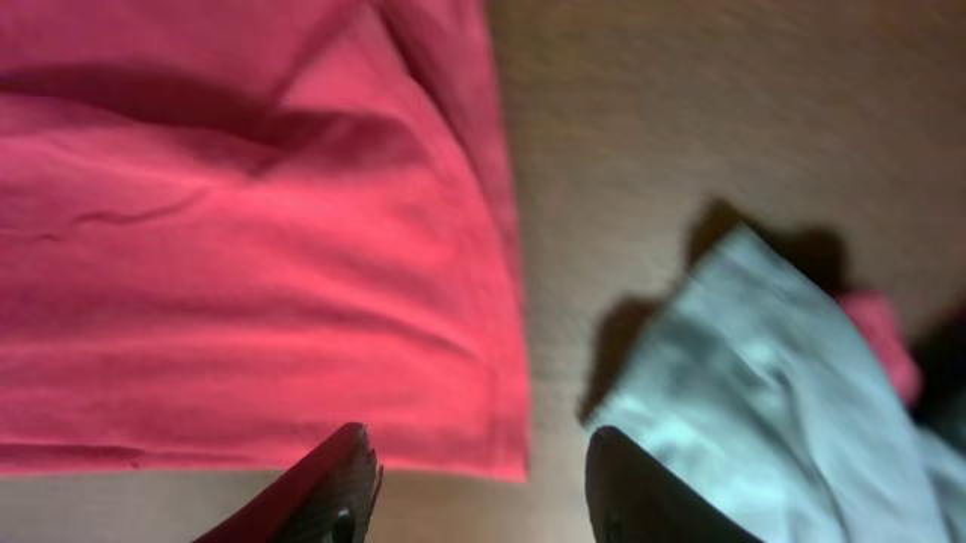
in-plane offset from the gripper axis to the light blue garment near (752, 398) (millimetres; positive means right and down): [90, 34]
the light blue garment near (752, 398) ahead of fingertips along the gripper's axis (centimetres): 5.7
